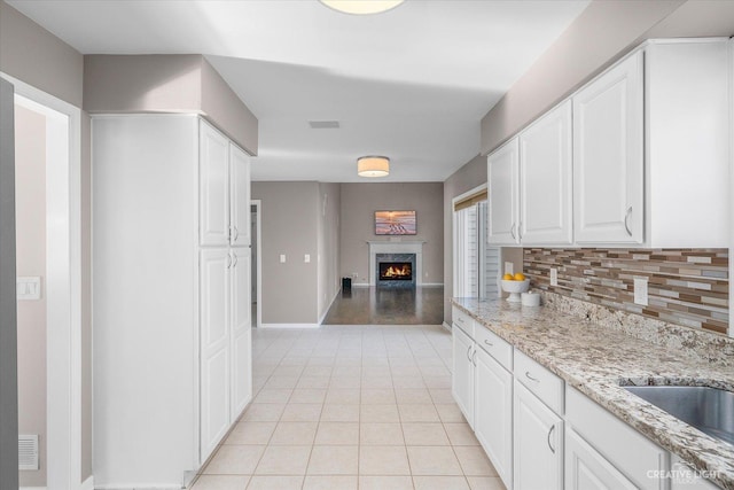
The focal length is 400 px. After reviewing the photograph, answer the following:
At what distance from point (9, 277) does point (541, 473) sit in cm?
190

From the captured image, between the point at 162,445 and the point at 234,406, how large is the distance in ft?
2.22

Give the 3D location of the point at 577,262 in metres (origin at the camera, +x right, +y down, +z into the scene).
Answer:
(1.32, 0.11, 2.50)

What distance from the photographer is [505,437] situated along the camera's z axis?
204 cm

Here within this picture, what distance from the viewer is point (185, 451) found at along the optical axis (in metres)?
2.24

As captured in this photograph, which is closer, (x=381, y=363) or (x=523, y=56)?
(x=523, y=56)

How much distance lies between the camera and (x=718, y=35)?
1.43 meters

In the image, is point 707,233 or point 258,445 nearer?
point 707,233

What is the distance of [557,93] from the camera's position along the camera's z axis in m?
2.06

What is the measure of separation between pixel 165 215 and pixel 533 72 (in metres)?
2.30

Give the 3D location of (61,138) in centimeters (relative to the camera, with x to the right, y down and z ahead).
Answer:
(-160, -56, 210)

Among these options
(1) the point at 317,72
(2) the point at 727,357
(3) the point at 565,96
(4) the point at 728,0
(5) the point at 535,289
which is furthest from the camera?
(5) the point at 535,289

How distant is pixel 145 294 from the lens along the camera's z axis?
2.25 meters

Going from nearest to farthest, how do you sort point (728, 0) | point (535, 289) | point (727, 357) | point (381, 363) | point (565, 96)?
point (728, 0)
point (727, 357)
point (565, 96)
point (535, 289)
point (381, 363)

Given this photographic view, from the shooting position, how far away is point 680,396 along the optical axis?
4.27ft

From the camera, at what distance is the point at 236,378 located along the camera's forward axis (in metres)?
2.92

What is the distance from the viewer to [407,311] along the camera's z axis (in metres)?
7.88

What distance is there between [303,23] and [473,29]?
2.73ft

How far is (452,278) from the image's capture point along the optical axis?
20.2ft

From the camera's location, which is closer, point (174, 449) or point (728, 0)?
point (728, 0)

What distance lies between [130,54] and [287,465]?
2.58 meters

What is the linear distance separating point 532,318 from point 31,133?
9.82 ft

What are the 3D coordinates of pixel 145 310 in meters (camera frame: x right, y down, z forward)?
(-1.25, 0.37, 2.26)
